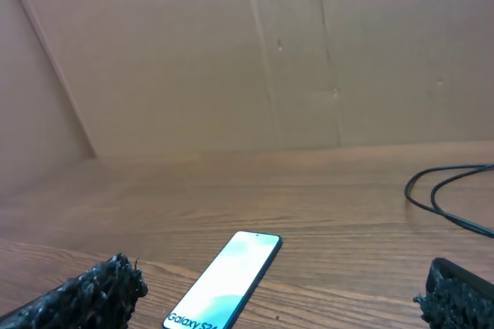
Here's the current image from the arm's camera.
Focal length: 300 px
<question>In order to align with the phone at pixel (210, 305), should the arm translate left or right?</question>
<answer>Left</answer>
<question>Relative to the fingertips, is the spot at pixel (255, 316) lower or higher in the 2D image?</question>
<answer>Lower</answer>
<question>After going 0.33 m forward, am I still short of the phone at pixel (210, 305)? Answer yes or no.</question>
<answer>No</answer>
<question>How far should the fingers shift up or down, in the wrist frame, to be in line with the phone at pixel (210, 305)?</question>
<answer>0.211 m down</answer>
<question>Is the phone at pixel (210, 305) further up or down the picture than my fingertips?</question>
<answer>Down</answer>
